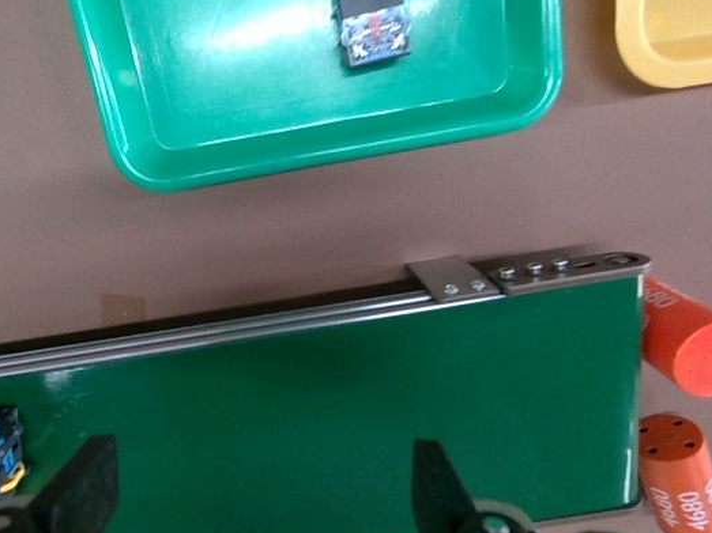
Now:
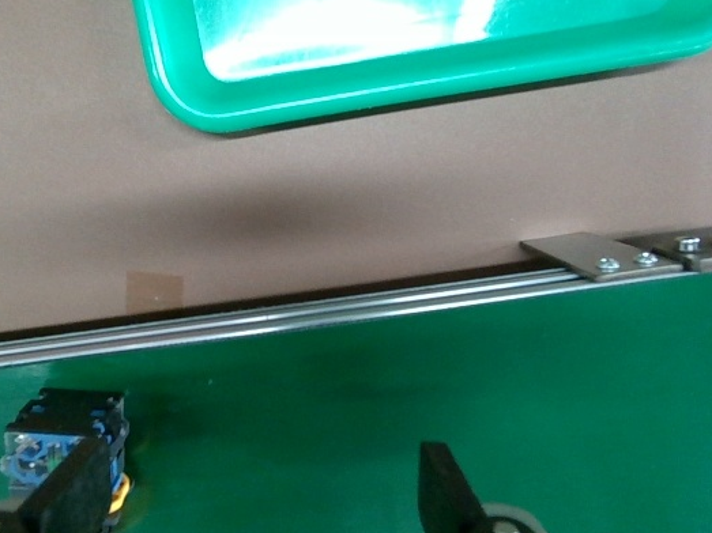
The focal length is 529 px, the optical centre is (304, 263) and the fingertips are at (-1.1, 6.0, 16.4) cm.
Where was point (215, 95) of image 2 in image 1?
[163, 165]
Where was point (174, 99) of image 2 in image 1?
[131, 171]
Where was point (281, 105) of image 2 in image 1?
[213, 172]
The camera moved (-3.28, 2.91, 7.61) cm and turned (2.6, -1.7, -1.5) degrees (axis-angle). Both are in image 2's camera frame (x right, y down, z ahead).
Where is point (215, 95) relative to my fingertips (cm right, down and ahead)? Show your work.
In image 1: (163, 165)
Lens distortion: small
Corrected for the turn = (163, 165) rotated by (-2.6, 1.7, 1.5) degrees = (183, 187)
Parallax in y = 187 - 95 = 92 px
Pixels from centre = 187 - 263 = -76 px
Depth = (focal length * move down - pixels from centre * move ahead) / parallax = (529 * 2.91 - (-76) * 7.61) / 92 = (1539.39 - (-578.36)) / 92 = 2117.75 / 92 = 23.0 cm
Right of the camera = (x - centre x) * depth / focal length = (215 - 304) * 23.0 / 529 = -3.9 cm
Down from the camera = (y - centre y) * depth / focal length = (95 - 263) * 23.0 / 529 = -7.3 cm
Offset = (right, down, depth) - fingertips = (-3.9, -7.3, 23.0) - (-1.1, 6.0, 16.4) = (-2.8, -13.3, 6.6) cm
Would the fingertips close on that exact spot? no
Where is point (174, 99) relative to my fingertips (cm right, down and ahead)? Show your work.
In image 1: (131, 171)
Lens distortion: small
Corrected for the turn = (131, 171) rotated by (-2.6, 1.7, 1.5) degrees = (151, 192)
Parallax in y = 192 - 99 = 93 px
Pixels from centre = 192 - 263 = -71 px
Depth = (focal length * move down - pixels from centre * move ahead) / parallax = (529 * 2.91 - (-71) * 7.61) / 93 = (1539.39 - (-540.31)) / 93 = 2079.7 / 93 = 22.4 cm
Right of the camera = (x - centre x) * depth / focal length = (174 - 304) * 22.4 / 529 = -5.5 cm
Down from the camera = (y - centre y) * depth / focal length = (99 - 263) * 22.4 / 529 = -6.9 cm
Offset = (right, down, depth) - fingertips = (-5.5, -6.9, 22.4) - (-1.1, 6.0, 16.4) = (-4.4, -12.9, 6.0) cm
Would the fingertips close on that exact spot? no
